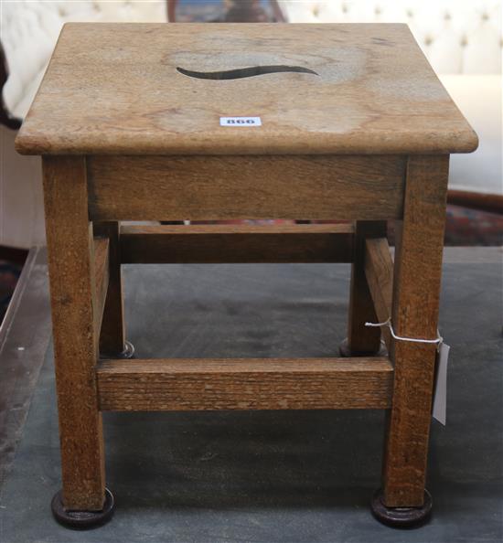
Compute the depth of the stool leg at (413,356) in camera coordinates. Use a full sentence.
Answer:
The image puts the stool leg at (413,356) at a depth of 4.2 feet.
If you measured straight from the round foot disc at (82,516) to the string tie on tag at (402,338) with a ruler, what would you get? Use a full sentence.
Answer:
The real-world distance between the round foot disc at (82,516) and the string tie on tag at (402,338) is approximately 1.1 feet.
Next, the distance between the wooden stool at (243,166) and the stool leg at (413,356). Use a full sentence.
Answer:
Measured in 3D, the distance from the wooden stool at (243,166) to the stool leg at (413,356) is 0.7 feet.
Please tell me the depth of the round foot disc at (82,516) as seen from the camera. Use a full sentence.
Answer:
The camera is separated from the round foot disc at (82,516) by 4.3 feet.
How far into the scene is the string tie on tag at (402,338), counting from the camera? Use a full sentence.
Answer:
The z-distance from the camera to the string tie on tag at (402,338) is 4.2 feet.
